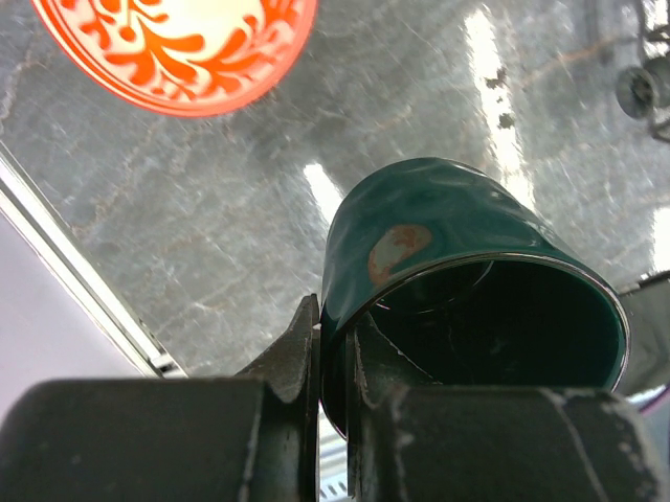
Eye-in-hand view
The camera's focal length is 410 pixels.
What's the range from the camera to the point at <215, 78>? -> 20.1cm.
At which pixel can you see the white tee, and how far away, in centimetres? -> No white tee in view, so I can't say.
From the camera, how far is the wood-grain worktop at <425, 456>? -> I can't see the wood-grain worktop here.
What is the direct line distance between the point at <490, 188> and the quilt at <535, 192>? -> This image doesn't seem to have a quilt in it.
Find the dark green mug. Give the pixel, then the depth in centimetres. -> <440, 241>, 10.6cm
